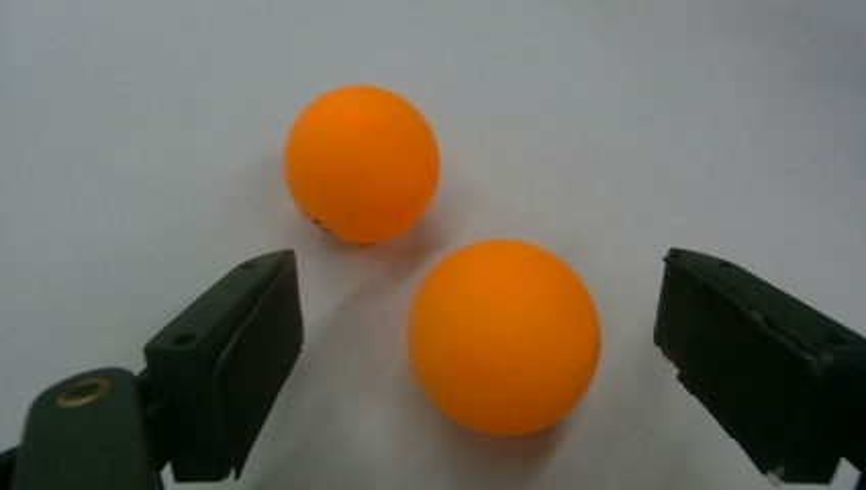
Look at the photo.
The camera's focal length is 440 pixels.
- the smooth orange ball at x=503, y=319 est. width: 3.7 cm
